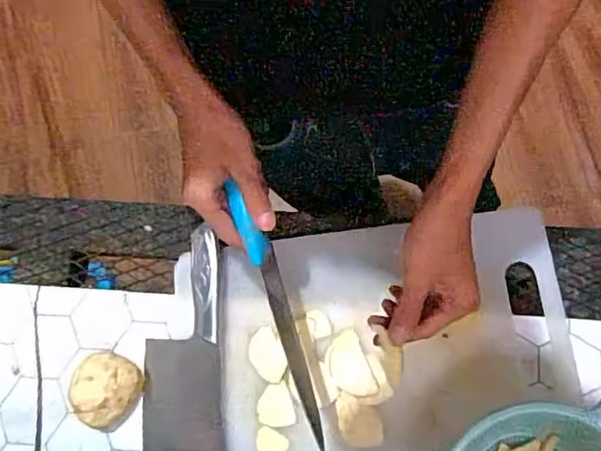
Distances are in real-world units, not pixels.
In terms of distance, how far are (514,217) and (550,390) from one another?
17.9 centimetres

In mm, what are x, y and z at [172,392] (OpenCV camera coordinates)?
(-125, 168, 553)

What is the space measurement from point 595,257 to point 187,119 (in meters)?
0.435

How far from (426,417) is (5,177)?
0.550m

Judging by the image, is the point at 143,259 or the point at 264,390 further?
the point at 143,259

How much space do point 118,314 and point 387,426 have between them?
302mm

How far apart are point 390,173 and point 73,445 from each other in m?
0.415

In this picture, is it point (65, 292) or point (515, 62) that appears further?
point (65, 292)

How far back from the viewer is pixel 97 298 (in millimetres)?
589

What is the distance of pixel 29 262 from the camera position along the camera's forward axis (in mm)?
620

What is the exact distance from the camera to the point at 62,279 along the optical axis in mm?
604

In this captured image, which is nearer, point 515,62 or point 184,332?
point 515,62

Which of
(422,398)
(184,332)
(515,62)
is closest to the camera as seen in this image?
(515,62)

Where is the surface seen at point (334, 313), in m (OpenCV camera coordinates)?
(0.038, 0.092, 0.547)

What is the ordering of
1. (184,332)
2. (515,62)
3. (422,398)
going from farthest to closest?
(184,332) → (422,398) → (515,62)

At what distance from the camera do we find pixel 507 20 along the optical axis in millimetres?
350

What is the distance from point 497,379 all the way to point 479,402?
2.9 cm

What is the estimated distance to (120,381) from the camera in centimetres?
54.4

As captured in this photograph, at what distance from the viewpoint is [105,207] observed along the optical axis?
632mm

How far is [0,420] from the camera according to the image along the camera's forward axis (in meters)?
0.568

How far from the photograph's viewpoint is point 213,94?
1.430ft

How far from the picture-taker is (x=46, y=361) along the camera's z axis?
22.84 inches

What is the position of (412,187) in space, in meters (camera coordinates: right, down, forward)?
(0.117, -0.039, 0.527)
